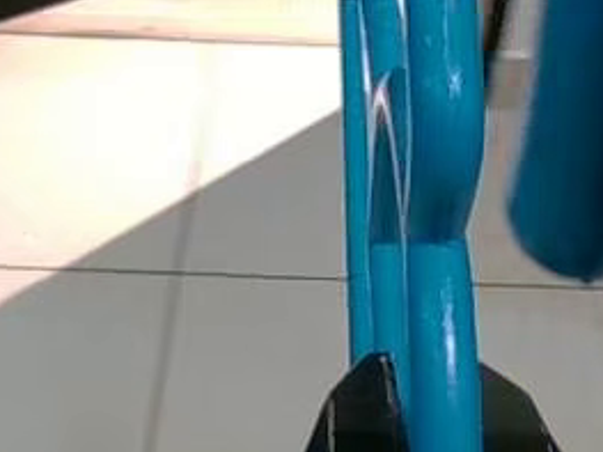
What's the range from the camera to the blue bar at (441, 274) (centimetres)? 7.3 cm
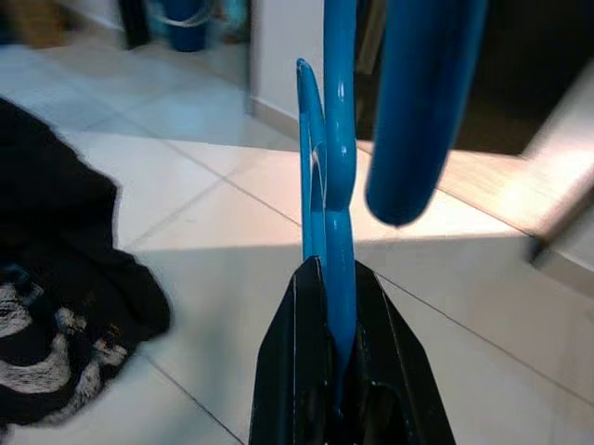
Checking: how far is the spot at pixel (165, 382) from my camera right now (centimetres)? 79.0 cm
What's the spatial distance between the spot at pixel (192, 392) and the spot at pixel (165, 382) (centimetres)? 6.2 cm
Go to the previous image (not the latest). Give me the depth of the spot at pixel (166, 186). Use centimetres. 119.8 cm
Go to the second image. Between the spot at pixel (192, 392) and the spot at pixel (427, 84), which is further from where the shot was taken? the spot at pixel (192, 392)
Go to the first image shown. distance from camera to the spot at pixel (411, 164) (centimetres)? 7.3 cm
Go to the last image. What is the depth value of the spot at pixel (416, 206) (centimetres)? 7.4 cm
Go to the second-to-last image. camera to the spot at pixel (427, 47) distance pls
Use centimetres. 7.1 cm
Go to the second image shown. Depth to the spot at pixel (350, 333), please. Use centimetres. 6.9 cm
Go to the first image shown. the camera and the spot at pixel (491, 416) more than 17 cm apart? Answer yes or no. no
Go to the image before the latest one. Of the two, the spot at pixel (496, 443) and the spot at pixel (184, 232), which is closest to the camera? the spot at pixel (496, 443)
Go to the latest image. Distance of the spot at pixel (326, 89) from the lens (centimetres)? 7.7 cm
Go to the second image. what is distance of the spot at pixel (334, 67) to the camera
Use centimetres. 7.6 cm
